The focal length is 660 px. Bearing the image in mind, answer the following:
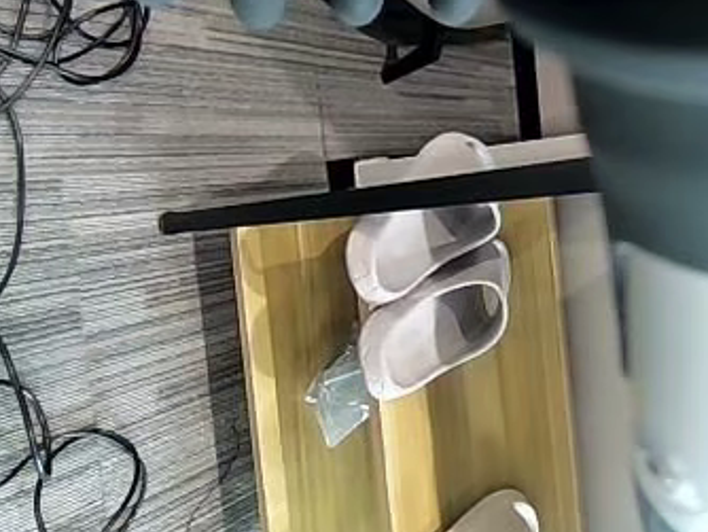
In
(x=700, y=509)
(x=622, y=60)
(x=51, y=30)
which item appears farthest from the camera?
(x=51, y=30)

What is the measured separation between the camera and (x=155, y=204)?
0.773m

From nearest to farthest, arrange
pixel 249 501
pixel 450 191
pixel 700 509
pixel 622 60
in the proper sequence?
pixel 622 60, pixel 700 509, pixel 450 191, pixel 249 501

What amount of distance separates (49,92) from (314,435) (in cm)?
50.7

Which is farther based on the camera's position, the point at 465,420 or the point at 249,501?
the point at 249,501

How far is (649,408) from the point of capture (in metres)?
0.106

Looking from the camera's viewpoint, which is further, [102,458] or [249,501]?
[249,501]

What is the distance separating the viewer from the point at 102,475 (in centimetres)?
73.1

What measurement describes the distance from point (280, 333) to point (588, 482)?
455 mm

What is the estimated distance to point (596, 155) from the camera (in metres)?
0.085

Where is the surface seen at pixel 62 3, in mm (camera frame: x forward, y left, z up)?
(677, 304, 274)

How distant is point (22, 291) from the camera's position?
660mm

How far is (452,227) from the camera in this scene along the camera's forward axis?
676 millimetres

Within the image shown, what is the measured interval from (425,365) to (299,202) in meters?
0.205

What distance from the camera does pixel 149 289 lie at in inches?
30.21

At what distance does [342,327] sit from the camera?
34.82 inches

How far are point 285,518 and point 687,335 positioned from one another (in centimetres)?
78.4

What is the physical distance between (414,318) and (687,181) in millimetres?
577

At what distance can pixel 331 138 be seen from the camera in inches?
40.45

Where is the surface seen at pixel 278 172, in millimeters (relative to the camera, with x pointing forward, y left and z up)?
(930, 107, 132)

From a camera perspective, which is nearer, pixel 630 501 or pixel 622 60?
pixel 622 60

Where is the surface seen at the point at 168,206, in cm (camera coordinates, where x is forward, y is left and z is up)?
(78.6, 22.3, 7.1)

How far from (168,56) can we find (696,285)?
0.791 metres
